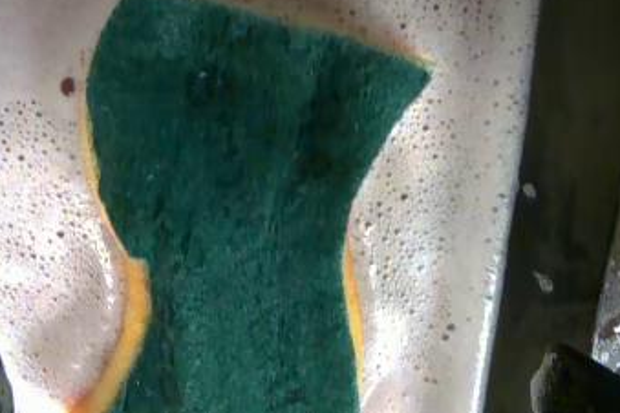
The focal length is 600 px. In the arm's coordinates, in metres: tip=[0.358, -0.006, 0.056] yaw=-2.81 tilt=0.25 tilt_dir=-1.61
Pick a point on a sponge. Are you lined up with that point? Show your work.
Sponge: pixel (245, 106)
Where the gripper would land: (259, 296)
Offset right in the picture: about -0.003 m
Offset up in the picture: about 0.040 m
Picture right, in the arm's axes = (cos(yaw), sin(yaw)) = (cos(-2.81), sin(-2.81)) = (-0.946, -0.326)
Picture up, in the arm's axes = (-sin(yaw), cos(yaw)) = (0.326, -0.946)
Move = offset right * picture right + offset up * picture up = -0.003 * (-0.946, -0.326) + 0.040 * (0.326, -0.946) = (0.016, -0.037) m
New position = tip + move = (0.358, -0.006) + (0.016, -0.037) = (0.374, -0.043) m
Distance to move = sqrt(0.016^2 + (-0.037)^2) = 0.040 m
Lined up (within 0.02 m)? 0.040 >= 0.02, so no
